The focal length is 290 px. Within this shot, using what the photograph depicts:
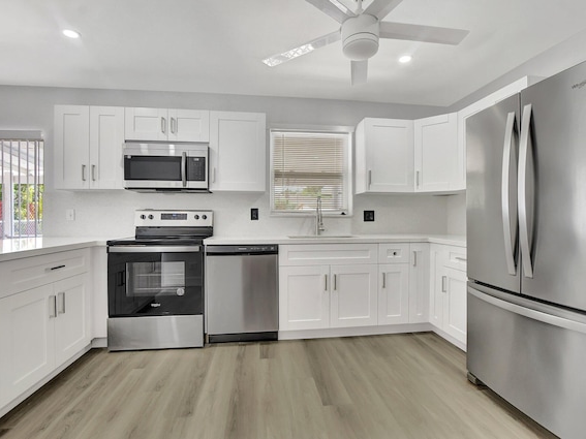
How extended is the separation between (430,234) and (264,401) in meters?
2.56

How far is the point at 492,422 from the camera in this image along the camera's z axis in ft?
5.04

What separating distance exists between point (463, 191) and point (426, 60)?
4.16 ft

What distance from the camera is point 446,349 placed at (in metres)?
2.43

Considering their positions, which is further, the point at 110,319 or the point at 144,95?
the point at 144,95

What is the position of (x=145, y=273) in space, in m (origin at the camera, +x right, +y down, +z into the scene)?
(-1.27, 0.46, 2.54)

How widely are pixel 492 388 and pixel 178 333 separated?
2.35m

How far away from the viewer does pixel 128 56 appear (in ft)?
7.99

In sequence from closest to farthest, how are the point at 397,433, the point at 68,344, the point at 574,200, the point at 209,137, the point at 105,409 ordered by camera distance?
the point at 574,200 < the point at 397,433 < the point at 105,409 < the point at 68,344 < the point at 209,137

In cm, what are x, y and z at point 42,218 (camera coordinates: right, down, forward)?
(-256, -1, 306)

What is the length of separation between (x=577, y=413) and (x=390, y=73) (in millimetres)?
2683

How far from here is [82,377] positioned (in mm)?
2109

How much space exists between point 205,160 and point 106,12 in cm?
120

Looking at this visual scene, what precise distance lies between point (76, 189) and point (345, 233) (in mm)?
2741

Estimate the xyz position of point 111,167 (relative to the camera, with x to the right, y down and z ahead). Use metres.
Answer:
(-1.72, -0.49, 2.80)

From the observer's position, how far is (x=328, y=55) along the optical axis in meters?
2.36

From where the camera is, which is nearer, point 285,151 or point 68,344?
point 68,344

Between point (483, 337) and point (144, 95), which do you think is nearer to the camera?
point (483, 337)

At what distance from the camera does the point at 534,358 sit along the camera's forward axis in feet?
4.71

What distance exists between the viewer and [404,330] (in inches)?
111

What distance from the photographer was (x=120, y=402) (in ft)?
5.94

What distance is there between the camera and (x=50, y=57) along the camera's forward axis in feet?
8.14

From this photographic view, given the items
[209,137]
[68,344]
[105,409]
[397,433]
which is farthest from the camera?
[209,137]
